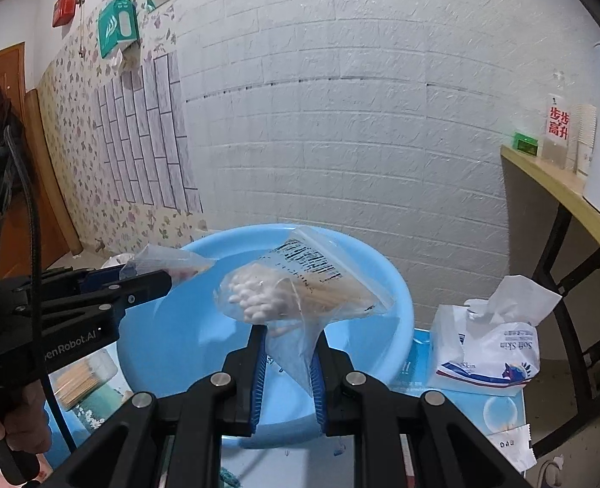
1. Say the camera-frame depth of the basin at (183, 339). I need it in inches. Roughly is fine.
9 in
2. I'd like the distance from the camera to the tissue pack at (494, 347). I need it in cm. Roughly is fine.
19 cm
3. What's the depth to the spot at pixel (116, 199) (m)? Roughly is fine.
1.08 m
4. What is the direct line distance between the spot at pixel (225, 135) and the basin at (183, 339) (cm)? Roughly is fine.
63 cm
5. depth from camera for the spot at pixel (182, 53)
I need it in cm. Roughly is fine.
58 cm
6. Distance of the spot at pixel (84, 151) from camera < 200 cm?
Yes
